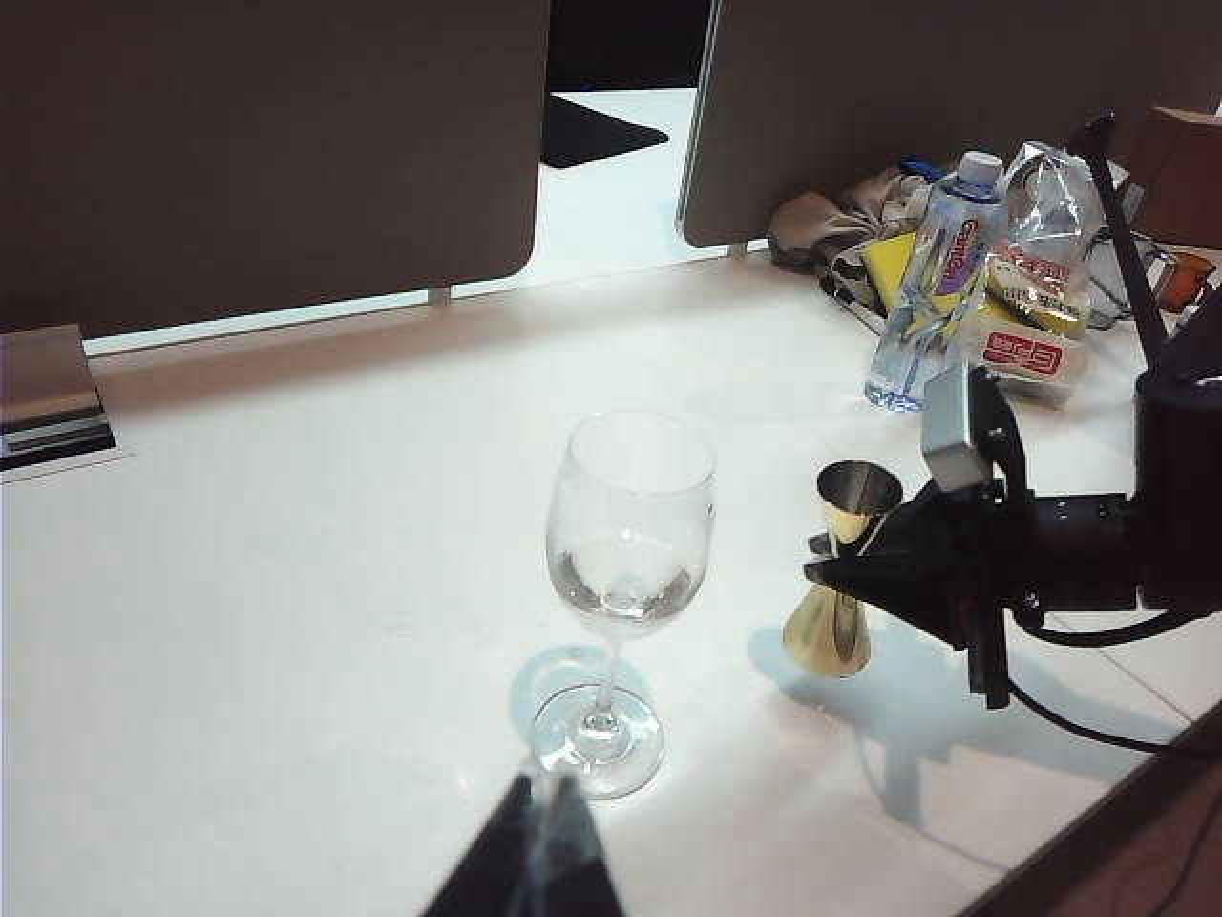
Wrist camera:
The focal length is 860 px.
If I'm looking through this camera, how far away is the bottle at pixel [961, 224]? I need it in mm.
Roughly 721 mm.
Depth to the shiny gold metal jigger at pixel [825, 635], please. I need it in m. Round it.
Depth: 0.50 m.
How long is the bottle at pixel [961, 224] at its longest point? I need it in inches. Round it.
My estimate is 9 in.
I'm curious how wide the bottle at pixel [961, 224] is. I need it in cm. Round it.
Looks like 6 cm.
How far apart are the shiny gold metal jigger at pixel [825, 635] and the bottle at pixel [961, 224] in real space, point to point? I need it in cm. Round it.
It comes to 40 cm.
